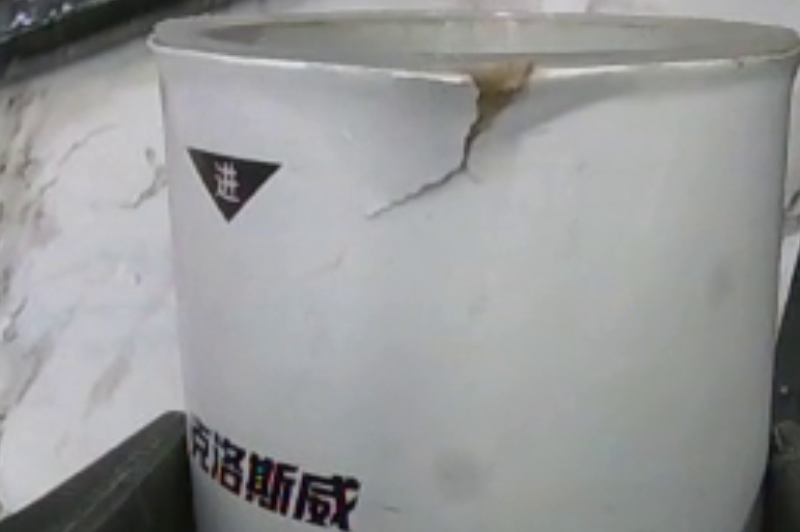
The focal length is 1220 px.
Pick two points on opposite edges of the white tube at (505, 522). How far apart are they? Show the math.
Real span ~ 5.8 cm
Edge pixels: (197, 522), (757, 522)
Span in the image = 757 - 197 = 560 px
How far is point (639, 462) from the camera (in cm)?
11.1
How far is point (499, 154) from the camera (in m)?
0.10
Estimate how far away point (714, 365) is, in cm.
11.4
